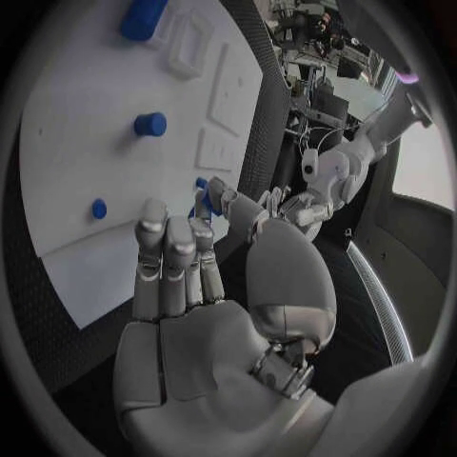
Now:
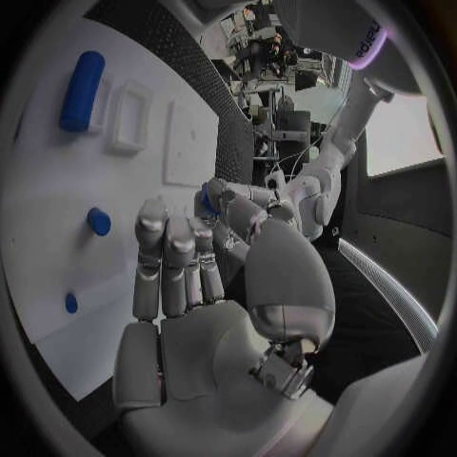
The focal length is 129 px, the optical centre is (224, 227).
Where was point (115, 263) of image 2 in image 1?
[151, 179]
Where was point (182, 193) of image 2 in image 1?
[222, 134]
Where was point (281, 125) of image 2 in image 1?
[317, 104]
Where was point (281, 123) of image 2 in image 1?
[317, 102]
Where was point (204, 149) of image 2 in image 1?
[247, 99]
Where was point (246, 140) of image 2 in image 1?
[280, 108]
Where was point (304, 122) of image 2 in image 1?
[340, 110]
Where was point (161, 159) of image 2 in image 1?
[210, 93]
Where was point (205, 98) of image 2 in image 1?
[253, 52]
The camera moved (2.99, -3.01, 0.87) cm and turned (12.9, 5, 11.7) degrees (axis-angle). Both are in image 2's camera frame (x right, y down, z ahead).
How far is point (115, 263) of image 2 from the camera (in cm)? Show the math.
Match in image 1: (151, 179)
Lens distortion: too large to triangulate
Estimated depth ~ 11.9 cm
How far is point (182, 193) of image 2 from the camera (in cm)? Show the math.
Match in image 1: (222, 134)
Lens distortion: too large to triangulate
Estimated depth ~ 21.6 cm
